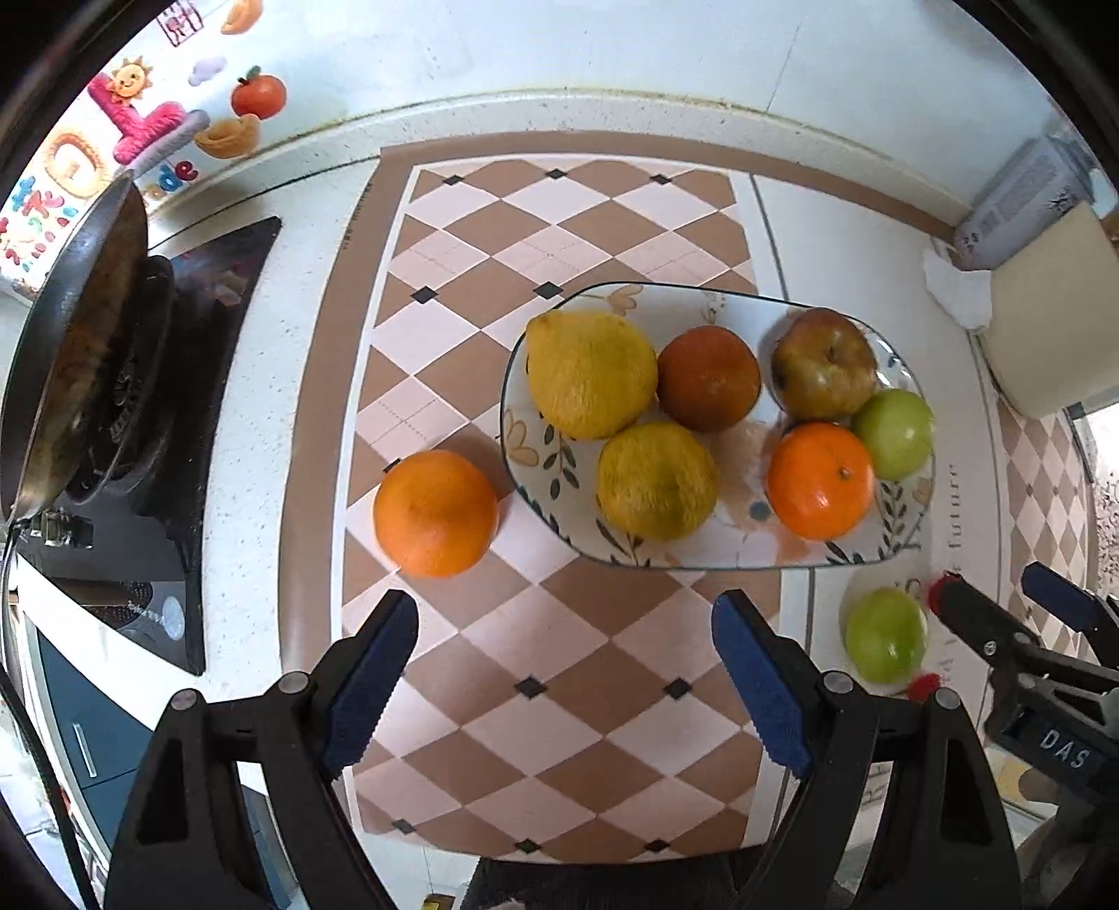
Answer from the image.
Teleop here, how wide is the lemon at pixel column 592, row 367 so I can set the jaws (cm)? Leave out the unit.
5.8
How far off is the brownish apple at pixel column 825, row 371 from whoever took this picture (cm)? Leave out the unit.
18.2
